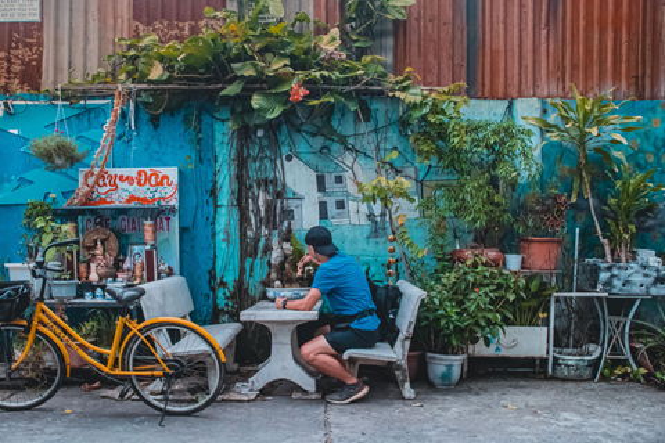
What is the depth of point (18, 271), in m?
5.98
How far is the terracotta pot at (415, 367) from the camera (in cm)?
585.7
